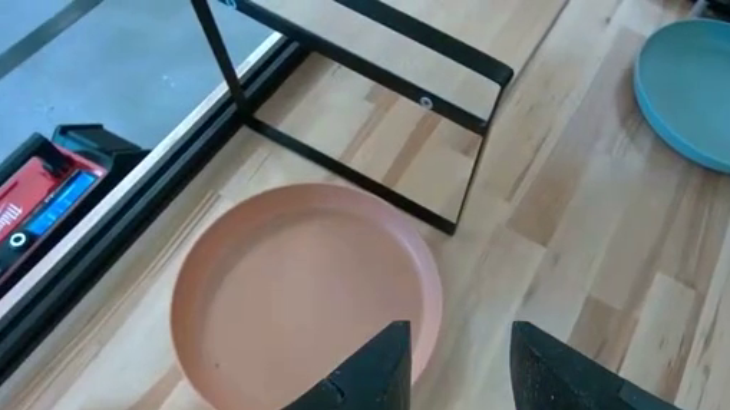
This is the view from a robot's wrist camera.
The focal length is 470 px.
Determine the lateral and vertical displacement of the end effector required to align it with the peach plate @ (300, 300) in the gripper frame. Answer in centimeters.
Left 10.2cm / down 8.8cm

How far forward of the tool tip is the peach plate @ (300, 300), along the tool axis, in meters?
0.215m

